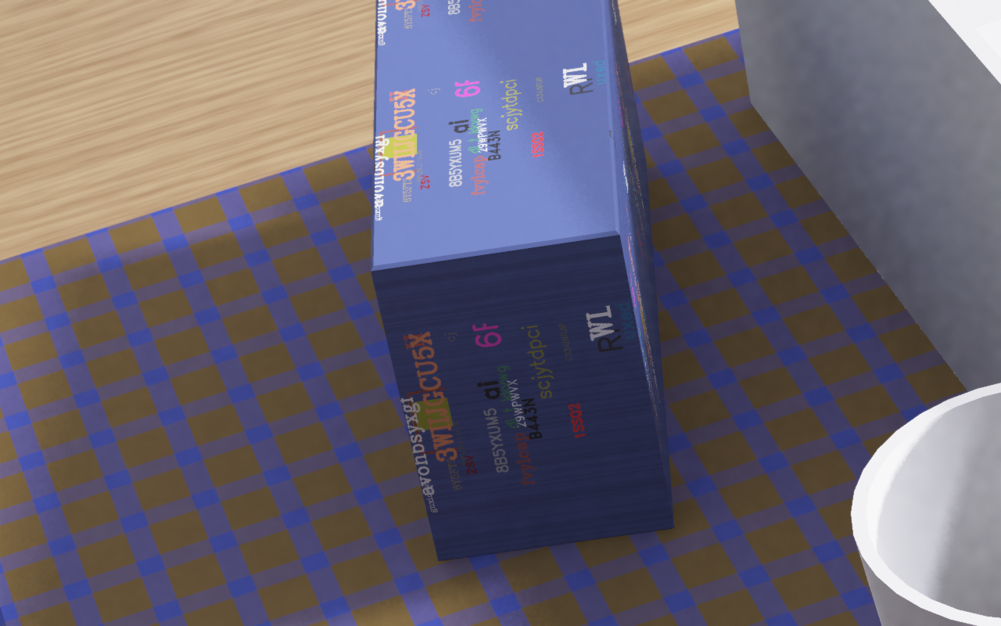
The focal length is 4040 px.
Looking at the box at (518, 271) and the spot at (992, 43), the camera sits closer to the box at (518, 271).
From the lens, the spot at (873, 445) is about 0.99 m away.
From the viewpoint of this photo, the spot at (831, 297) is 1.05 m away.
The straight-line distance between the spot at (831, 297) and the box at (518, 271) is 0.14 m.
